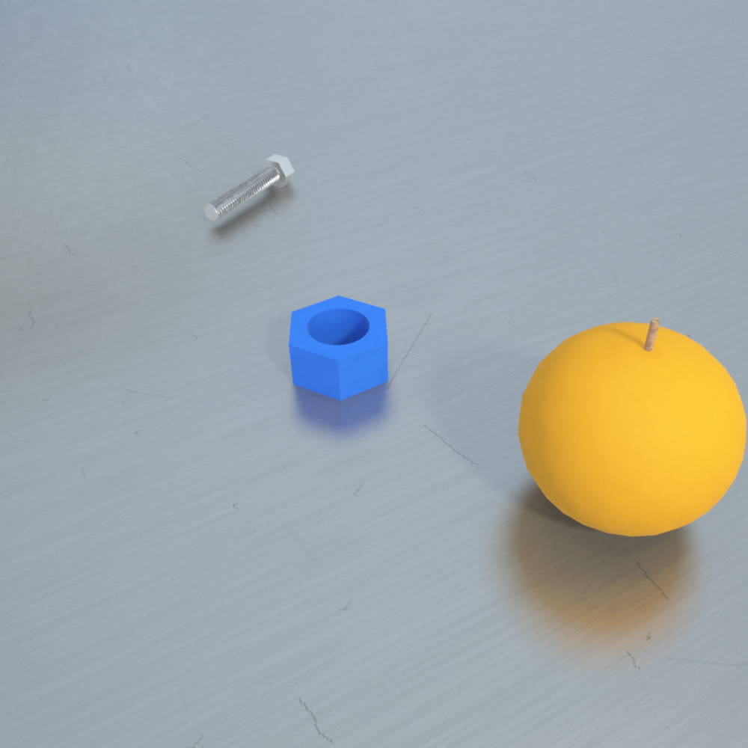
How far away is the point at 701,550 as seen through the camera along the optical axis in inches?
9.58

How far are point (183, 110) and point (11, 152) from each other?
120 mm

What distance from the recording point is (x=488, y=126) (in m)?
0.52

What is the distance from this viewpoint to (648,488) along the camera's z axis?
0.697 ft

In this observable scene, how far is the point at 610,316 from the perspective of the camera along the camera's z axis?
343 millimetres

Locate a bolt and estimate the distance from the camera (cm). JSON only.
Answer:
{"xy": [247, 190], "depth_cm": 42.5}

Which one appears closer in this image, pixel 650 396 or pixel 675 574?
pixel 650 396

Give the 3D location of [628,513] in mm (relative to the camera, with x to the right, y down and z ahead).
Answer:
(73, 40, 219)

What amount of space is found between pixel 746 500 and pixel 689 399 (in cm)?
7.1

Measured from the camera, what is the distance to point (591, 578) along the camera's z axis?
23.6cm

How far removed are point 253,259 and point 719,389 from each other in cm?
24.1

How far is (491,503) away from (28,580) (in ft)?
0.49

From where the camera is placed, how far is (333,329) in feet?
1.06

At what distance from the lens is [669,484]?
0.21 meters

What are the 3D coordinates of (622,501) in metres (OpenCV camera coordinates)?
(0.070, 0.036, 0.217)

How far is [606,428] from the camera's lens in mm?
213

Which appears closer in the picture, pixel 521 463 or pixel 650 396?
pixel 650 396

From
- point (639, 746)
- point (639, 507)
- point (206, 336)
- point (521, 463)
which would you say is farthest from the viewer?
point (206, 336)
